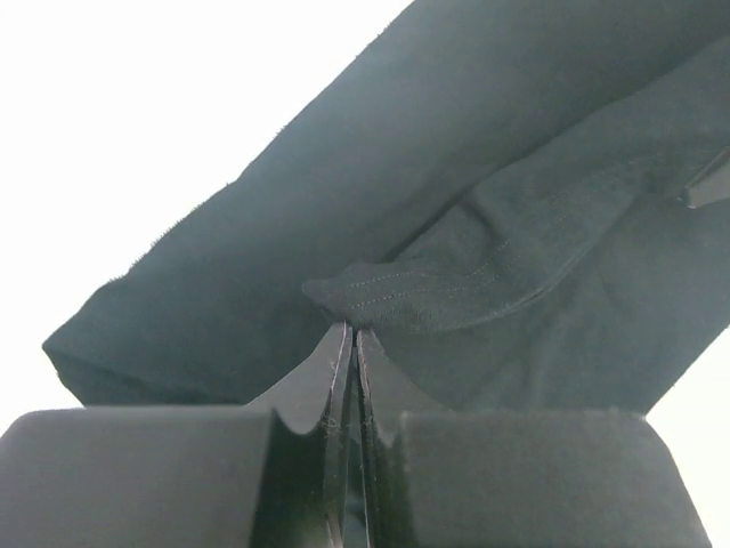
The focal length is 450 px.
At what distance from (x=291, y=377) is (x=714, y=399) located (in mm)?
269

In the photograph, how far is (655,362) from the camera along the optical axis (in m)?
0.227

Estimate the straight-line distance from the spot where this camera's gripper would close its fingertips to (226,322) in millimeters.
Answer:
69

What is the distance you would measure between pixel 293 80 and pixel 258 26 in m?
0.027

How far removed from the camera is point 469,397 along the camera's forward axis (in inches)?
8.48

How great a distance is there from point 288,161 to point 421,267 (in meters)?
0.076

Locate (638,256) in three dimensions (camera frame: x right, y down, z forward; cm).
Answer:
(14.2, -1.1, 22.3)

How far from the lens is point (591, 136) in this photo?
0.191 m

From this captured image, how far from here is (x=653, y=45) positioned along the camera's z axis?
0.220 metres

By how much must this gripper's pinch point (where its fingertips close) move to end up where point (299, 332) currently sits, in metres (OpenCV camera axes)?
(-0.024, 0.006, 0.048)

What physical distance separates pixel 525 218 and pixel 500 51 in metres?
0.083

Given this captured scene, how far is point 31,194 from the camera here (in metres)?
0.187

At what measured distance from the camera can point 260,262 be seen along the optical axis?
0.195 metres

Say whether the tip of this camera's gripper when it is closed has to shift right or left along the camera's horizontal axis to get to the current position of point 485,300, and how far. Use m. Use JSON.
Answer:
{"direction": "right", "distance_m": 0.056}

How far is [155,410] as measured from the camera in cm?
3.4

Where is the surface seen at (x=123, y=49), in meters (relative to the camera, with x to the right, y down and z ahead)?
(-0.098, -0.096, 0.186)

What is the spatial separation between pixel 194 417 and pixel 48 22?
218 mm

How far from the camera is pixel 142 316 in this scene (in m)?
0.185

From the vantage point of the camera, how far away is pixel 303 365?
103 millimetres

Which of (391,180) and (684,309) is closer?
(391,180)

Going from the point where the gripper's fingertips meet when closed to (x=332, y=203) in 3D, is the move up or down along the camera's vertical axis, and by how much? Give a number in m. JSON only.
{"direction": "up", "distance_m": 0.051}

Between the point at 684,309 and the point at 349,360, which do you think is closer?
the point at 349,360

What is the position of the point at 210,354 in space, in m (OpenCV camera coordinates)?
(-0.062, 0.032, 0.190)

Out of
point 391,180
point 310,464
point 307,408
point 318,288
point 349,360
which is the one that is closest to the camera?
point 310,464

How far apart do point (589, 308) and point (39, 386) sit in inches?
10.21

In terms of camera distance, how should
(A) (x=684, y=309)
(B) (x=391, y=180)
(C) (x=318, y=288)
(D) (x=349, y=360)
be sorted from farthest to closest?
(A) (x=684, y=309), (B) (x=391, y=180), (C) (x=318, y=288), (D) (x=349, y=360)
